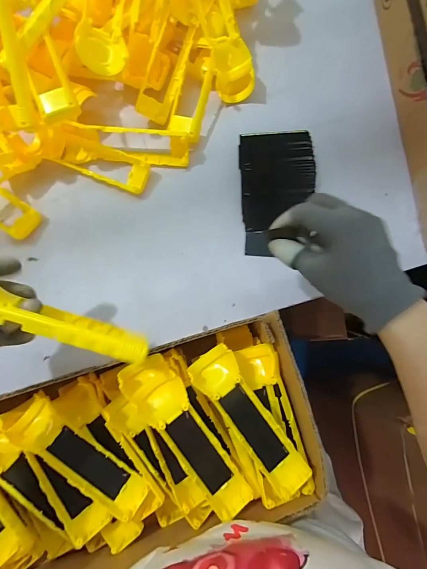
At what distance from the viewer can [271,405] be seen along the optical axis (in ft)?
1.210

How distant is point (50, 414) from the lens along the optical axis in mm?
364

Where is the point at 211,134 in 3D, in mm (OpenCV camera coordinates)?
(-2, -203, 429)

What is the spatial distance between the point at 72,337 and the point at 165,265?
0.526ft

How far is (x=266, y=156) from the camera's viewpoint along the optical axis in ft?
1.316

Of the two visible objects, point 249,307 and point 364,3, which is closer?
point 249,307

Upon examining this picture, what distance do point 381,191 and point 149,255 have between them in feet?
1.043

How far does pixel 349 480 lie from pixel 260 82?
0.817 metres

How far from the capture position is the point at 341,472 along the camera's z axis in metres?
0.747

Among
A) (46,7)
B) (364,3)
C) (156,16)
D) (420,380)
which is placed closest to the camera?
(420,380)

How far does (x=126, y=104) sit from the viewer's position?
44.5 centimetres

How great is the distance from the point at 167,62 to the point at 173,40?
43 millimetres

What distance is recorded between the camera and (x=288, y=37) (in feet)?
1.503

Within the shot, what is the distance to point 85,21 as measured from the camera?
1.083ft

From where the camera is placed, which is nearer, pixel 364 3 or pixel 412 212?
pixel 412 212

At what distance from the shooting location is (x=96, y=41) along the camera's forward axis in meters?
0.341

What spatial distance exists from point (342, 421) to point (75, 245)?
0.714 meters

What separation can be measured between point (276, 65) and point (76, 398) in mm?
524

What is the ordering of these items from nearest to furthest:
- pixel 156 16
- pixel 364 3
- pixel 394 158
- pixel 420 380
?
pixel 420 380 < pixel 156 16 < pixel 394 158 < pixel 364 3

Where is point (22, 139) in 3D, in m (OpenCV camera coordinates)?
(-0.248, -0.189, 0.413)

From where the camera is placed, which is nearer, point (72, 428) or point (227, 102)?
point (72, 428)

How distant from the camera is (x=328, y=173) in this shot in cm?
42.0

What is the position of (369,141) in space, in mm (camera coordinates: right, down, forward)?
(210, -192, 426)
